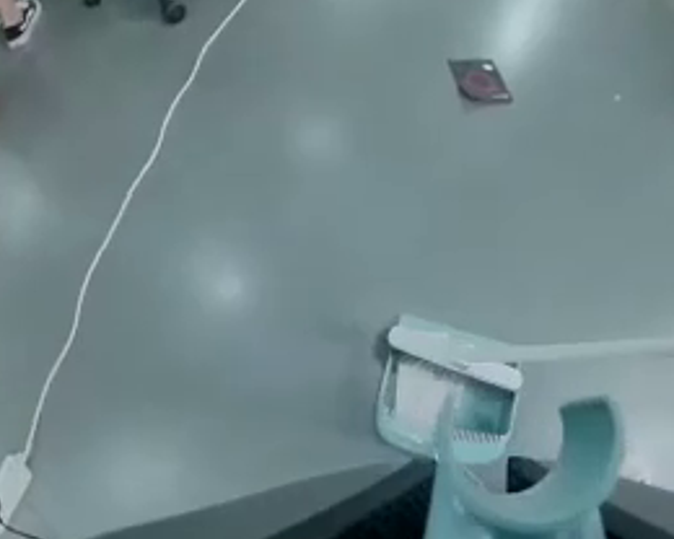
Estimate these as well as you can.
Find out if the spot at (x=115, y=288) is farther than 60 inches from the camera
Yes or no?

No.

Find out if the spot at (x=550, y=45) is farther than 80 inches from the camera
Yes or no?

No.

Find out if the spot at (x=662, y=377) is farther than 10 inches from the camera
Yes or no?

Yes.

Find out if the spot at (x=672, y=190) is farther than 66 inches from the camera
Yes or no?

No.

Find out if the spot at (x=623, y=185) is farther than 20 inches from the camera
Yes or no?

Yes.

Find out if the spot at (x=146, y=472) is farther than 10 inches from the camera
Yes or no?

Yes.

